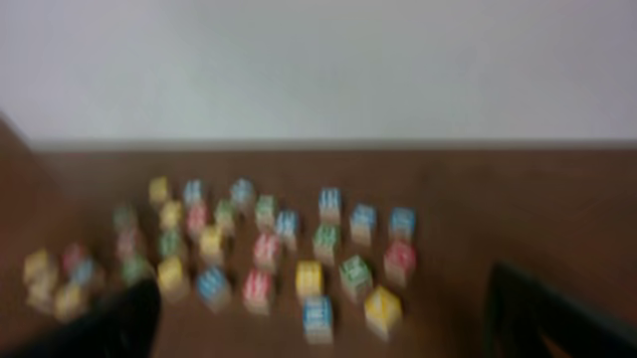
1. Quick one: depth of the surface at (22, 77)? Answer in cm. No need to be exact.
Estimated at 72cm.
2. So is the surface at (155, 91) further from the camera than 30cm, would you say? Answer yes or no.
Yes
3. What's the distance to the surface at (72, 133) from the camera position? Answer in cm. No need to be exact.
About 82cm.
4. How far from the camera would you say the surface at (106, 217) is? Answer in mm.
608mm, roughly.
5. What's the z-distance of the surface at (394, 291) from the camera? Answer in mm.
It's 397mm away.
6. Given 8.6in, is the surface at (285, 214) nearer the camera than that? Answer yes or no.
No
